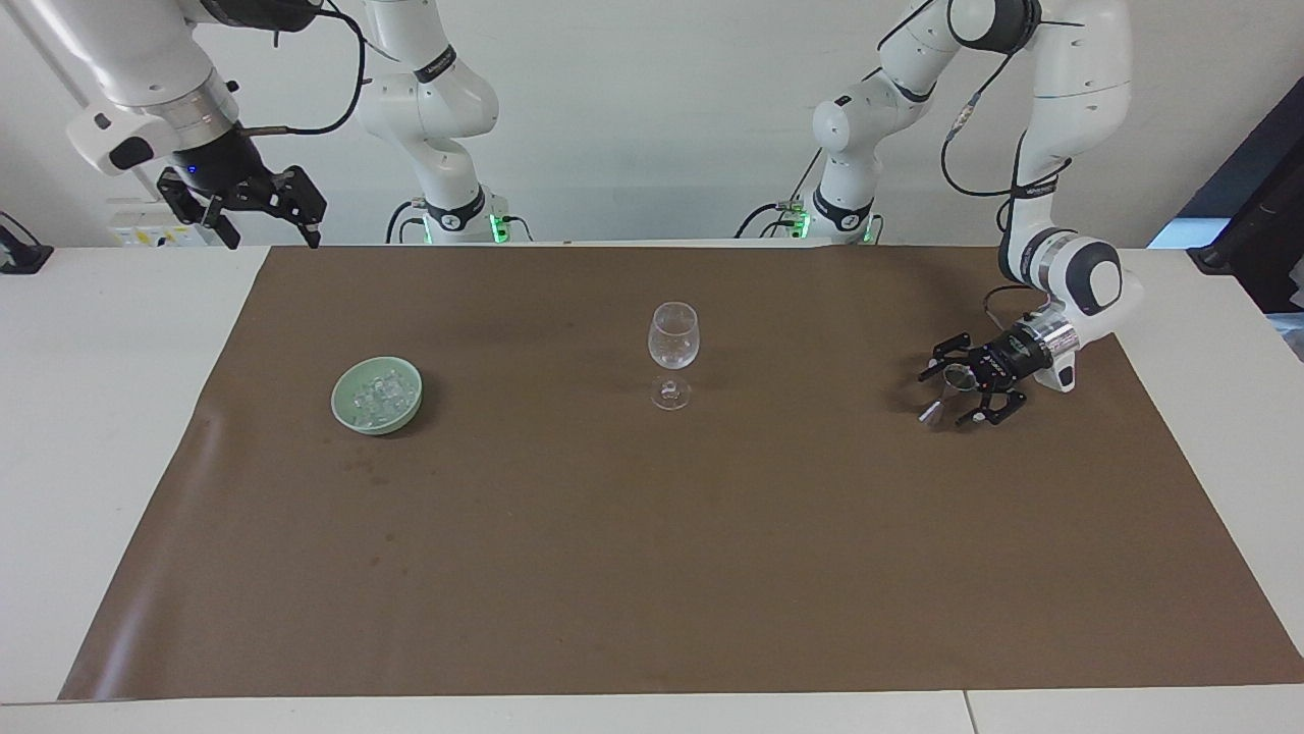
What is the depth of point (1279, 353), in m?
1.137
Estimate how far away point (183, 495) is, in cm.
92.1
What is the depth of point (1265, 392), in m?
1.082
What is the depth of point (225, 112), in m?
0.572
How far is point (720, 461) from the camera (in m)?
0.974
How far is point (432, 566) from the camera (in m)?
0.870
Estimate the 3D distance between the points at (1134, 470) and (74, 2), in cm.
135.9
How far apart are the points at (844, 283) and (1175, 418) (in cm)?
58.2
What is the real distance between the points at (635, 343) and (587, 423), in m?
0.181
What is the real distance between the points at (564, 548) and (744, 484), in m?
0.283
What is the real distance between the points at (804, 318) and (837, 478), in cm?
31.8
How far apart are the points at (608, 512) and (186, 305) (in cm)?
87.4
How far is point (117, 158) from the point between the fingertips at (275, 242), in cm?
20.1
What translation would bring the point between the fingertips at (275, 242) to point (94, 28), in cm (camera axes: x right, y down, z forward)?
2.2, -10.7, -26.1
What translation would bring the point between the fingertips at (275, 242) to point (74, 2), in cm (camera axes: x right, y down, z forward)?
2.1, -11.8, -27.6
